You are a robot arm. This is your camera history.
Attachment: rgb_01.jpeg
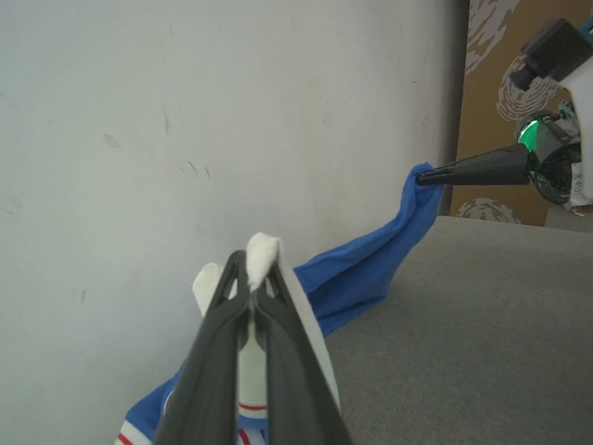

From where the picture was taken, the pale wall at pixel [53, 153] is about 22.6 centimeters away.
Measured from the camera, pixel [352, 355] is 32.6 centimeters away.
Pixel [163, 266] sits 32.2 centimeters from the camera.
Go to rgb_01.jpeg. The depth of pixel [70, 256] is 25.1 centimeters.
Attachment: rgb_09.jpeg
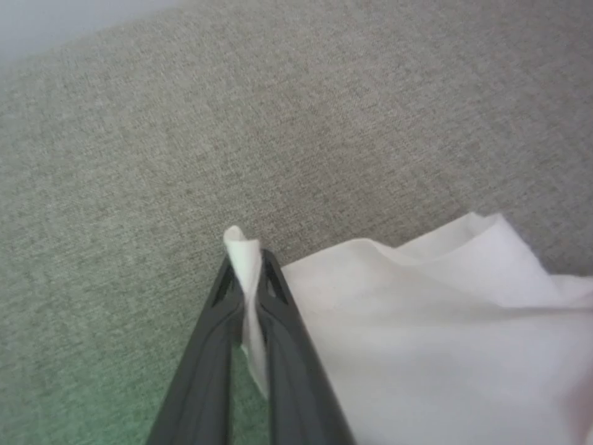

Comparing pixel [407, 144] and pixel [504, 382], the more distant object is pixel [407, 144].
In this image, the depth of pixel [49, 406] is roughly 8.4 centimeters.
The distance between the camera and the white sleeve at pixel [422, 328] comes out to 10.1 centimeters.
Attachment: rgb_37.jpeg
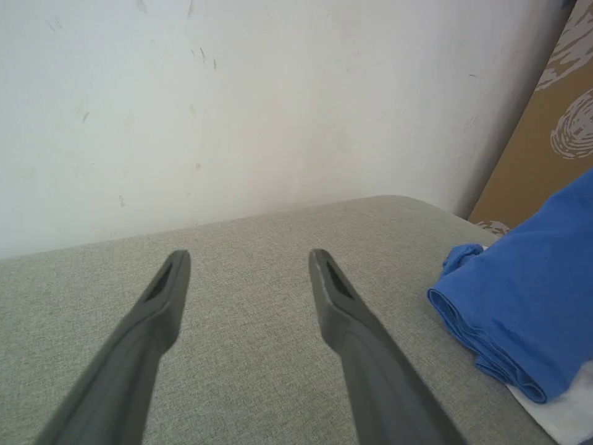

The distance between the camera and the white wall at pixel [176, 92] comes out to 41.4 centimeters.
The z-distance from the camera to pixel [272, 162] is 56.6 centimeters.
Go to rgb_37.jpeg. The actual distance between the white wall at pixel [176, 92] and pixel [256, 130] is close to 14.7 centimeters.
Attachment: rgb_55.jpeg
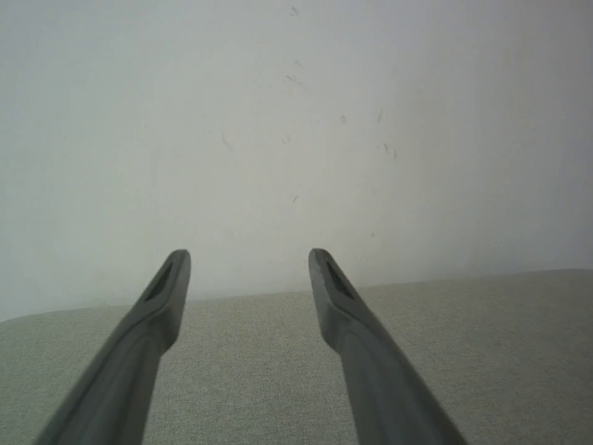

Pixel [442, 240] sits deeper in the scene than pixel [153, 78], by 19.7 centimeters.
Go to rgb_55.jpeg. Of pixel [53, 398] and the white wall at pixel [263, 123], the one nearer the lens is pixel [53, 398].
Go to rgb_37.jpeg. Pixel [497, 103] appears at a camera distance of 87.8 centimeters.
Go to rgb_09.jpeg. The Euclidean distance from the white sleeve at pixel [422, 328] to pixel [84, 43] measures 18.7 centimeters.
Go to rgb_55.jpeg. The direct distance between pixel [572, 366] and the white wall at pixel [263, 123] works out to 48.6 centimeters.
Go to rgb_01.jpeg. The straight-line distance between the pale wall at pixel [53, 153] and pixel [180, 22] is 17.5 centimeters.
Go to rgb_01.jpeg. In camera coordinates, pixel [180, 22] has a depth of 28.2 centimeters.
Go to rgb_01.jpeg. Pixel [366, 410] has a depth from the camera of 26.9 centimeters.
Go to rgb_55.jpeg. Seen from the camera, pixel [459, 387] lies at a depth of 29.8 centimeters.
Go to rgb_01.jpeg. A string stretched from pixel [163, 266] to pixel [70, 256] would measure 9.3 centimeters.
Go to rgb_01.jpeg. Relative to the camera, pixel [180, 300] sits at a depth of 34.8 centimeters.
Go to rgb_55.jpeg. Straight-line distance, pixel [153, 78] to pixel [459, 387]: 55.3 centimeters.
